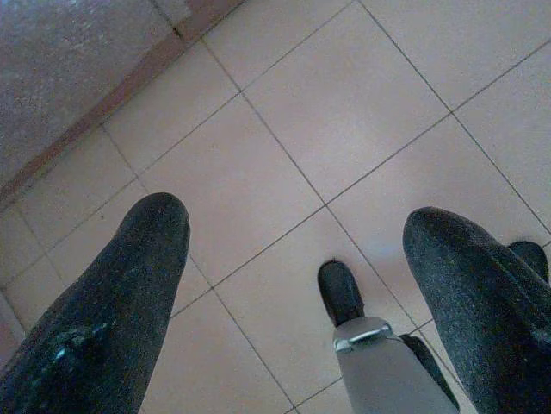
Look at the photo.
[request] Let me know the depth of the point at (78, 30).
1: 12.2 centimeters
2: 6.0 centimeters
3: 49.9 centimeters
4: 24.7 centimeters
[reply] 3
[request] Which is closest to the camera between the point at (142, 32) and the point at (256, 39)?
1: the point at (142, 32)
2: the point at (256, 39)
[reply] 1
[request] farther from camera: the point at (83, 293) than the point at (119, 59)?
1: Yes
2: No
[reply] 2
